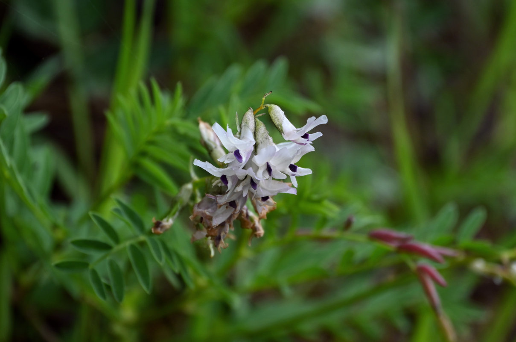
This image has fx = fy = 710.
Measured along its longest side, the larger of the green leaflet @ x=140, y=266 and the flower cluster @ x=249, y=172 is the flower cluster.
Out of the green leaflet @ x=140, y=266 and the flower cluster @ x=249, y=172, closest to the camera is the flower cluster.
